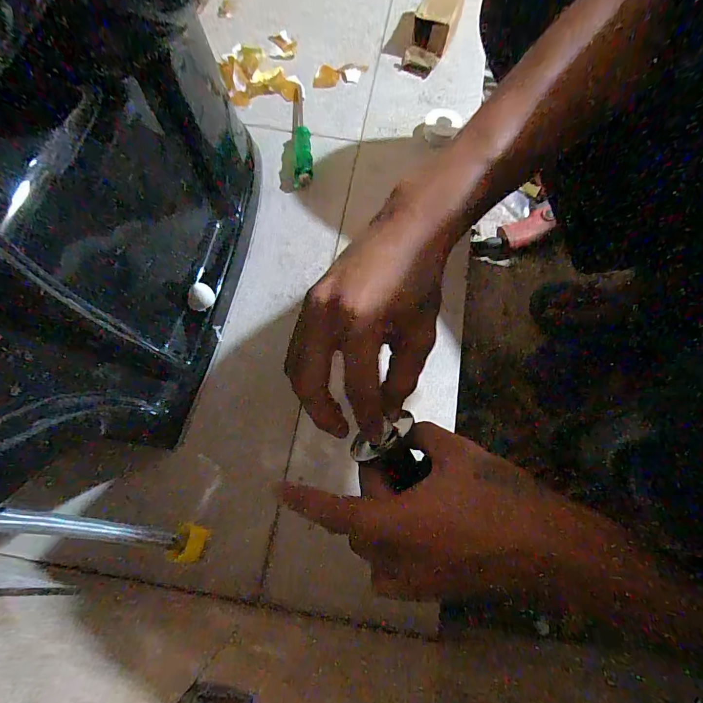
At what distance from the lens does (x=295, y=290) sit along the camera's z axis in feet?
1.637

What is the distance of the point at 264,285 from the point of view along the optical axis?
1.610 ft

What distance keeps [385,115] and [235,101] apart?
22.0 centimetres

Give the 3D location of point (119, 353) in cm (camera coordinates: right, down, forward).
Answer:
(-23.1, 0.4, 38.5)

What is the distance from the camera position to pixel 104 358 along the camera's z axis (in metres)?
0.379

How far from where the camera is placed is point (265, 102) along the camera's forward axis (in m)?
0.605

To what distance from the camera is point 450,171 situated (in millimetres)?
592

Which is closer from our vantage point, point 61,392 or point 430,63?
point 61,392

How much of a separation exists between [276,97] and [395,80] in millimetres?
182

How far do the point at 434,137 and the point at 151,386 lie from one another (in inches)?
19.93

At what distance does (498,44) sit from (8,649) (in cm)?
67.0

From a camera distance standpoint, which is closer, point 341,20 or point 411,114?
point 411,114

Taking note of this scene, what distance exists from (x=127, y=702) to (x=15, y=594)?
179 mm

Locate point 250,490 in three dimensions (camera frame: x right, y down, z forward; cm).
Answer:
(-10.0, 13.8, 37.5)

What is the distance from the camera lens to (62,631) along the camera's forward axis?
0.221 m

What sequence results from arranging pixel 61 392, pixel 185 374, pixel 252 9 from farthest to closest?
pixel 252 9 → pixel 185 374 → pixel 61 392

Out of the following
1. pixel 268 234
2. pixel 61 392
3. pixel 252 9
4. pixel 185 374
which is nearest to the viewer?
pixel 61 392

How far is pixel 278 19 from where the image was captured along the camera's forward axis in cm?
72.9

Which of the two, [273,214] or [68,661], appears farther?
[273,214]

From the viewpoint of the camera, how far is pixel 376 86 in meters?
0.611

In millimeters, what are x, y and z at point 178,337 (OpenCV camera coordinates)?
(-186, -14, 416)

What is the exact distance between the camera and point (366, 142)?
1.935 ft

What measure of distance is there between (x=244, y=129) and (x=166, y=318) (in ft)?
0.998
